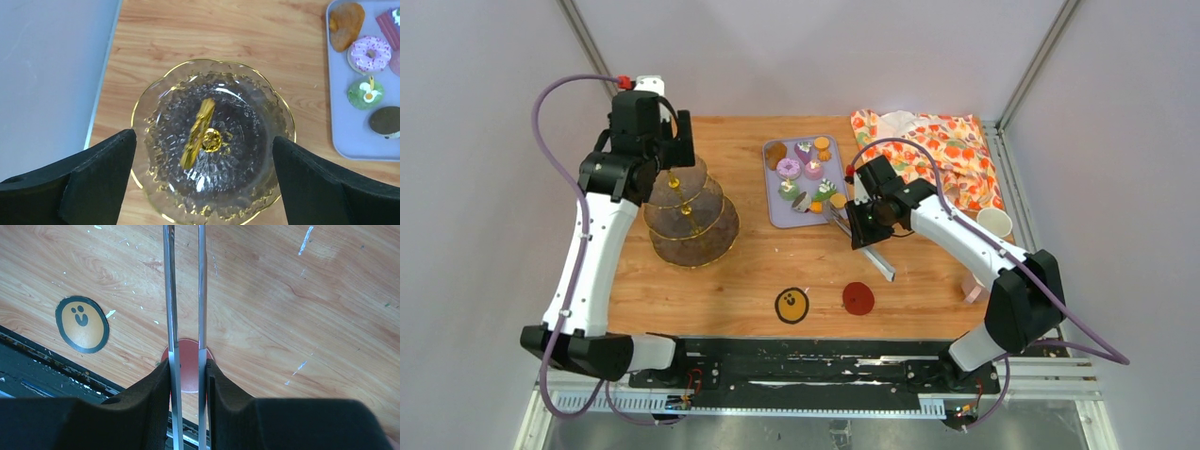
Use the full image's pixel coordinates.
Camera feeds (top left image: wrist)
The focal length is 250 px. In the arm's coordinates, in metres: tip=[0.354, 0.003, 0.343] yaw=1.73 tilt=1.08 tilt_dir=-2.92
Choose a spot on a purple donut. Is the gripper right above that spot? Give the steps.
Purple donut: at (369, 54)
Spot straight below the gripper: (225, 152)
Gap right in the image ≈ 0.261 m
Gap up in the image ≈ 0.178 m
Image right, in the arm's axes = (cos(yaw), sin(yaw)) = (cos(1.73), sin(1.73)) = (-0.159, 0.987)
Image up, in the arm's axes = (-sin(yaw), cos(yaw)) = (-0.987, -0.159)
Move = gap right × image right + gap up × image up = 0.261 × (-0.159, 0.987) + 0.178 × (-0.987, -0.159) = (-0.217, 0.229) m
Goal = tip + move = (0.354, 0.003) + (-0.217, 0.229) = (0.137, 0.232) m
Length of the move = √((-0.217)² + 0.229²) = 0.315 m
Lined up (within 0.02 m)? 0.315 ≥ 0.02, so no
